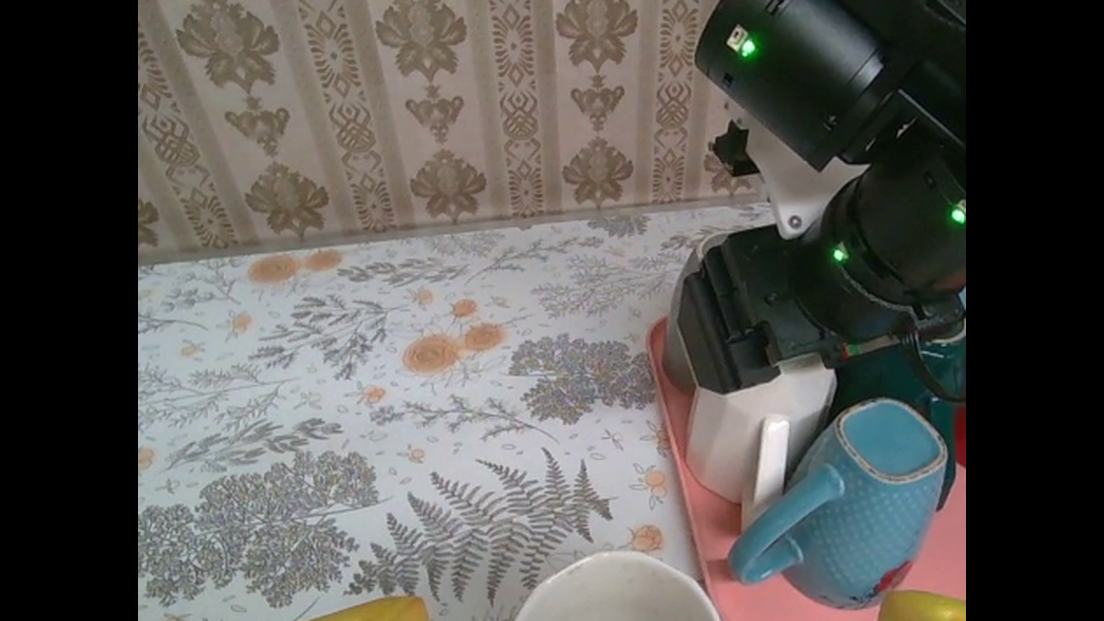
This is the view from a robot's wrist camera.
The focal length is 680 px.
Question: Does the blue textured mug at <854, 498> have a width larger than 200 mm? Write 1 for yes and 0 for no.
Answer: 0

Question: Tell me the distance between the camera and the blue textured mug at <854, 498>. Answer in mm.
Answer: 328 mm

